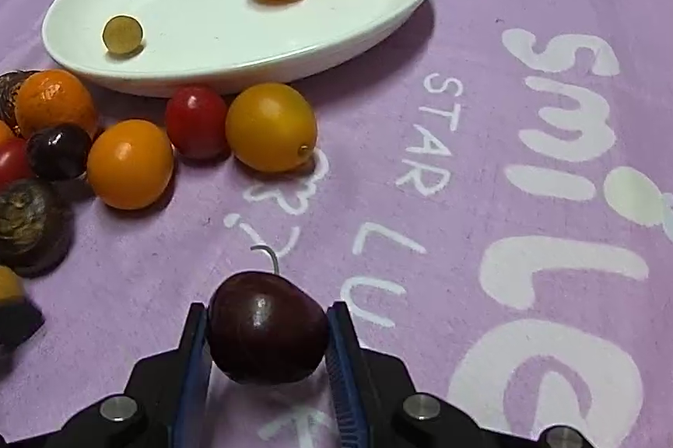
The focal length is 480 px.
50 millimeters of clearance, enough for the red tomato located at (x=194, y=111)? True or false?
true

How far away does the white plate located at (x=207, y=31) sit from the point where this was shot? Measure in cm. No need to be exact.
That's 28 centimeters.

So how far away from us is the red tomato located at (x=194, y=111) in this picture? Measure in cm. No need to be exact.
19 centimeters.

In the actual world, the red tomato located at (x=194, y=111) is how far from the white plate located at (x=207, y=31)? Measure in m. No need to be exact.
It comes to 0.11 meters.

